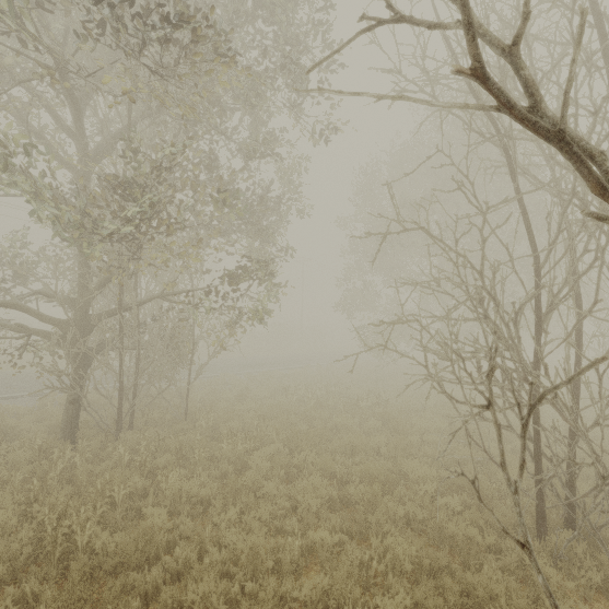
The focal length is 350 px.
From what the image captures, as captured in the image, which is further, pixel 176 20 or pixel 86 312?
pixel 86 312

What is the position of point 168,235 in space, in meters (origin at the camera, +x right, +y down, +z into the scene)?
(-2.59, -1.31, 6.78)

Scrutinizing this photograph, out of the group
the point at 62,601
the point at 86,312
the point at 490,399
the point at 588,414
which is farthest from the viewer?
the point at 588,414

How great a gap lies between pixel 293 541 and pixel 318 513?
3.62 ft

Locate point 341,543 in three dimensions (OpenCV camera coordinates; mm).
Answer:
(597, 3820, 5524)

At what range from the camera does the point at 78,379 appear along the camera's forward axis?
8.91 metres

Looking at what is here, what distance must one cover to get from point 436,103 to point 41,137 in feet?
35.4

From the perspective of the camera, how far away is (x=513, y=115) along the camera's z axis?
161cm

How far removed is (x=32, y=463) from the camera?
24.7 feet

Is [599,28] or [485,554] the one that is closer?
[485,554]

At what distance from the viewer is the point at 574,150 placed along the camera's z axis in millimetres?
1511

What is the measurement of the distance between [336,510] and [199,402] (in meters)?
9.34

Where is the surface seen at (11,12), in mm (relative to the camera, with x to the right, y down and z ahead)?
(-3492, -3478, 4284)

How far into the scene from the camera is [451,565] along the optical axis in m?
4.99

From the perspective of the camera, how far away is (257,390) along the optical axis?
15513 mm

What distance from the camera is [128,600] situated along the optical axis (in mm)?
4209

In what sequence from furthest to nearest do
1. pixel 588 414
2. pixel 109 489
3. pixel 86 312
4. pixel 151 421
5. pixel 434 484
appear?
pixel 588 414, pixel 151 421, pixel 86 312, pixel 434 484, pixel 109 489

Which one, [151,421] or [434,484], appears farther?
[151,421]

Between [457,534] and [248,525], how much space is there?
3.22 meters

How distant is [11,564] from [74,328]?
4884 millimetres

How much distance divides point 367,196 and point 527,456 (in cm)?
1629

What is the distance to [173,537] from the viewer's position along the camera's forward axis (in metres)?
5.48
